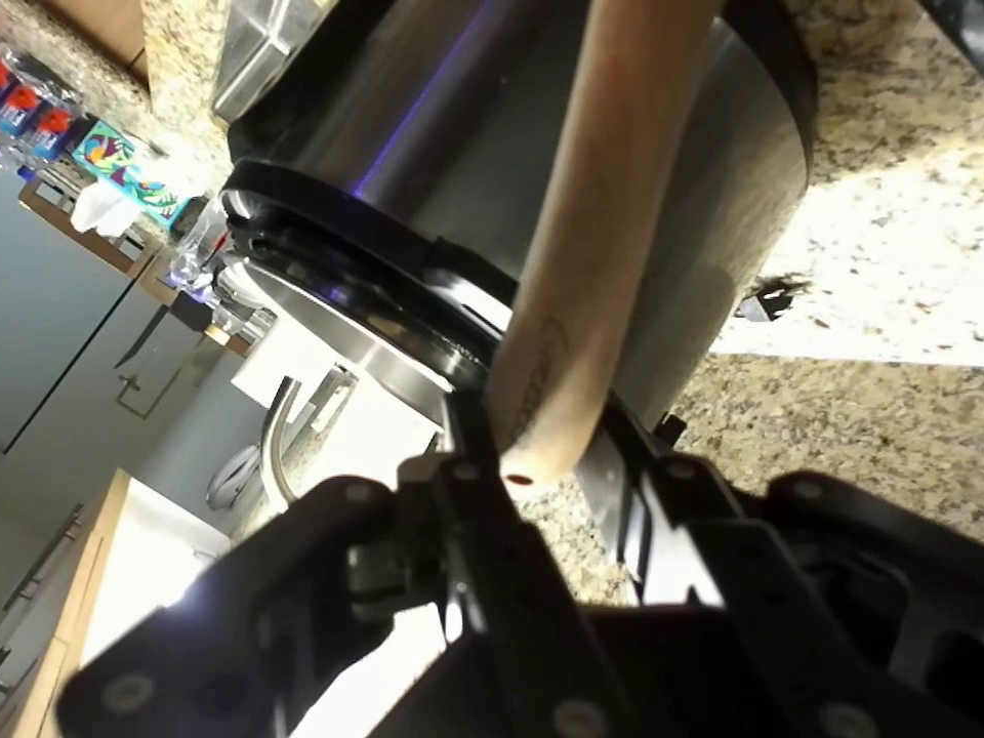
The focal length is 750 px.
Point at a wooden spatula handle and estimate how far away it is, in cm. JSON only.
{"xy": [644, 42], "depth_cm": 12.9}
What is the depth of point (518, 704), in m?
0.071
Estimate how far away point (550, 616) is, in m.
0.086
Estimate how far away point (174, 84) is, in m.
0.962
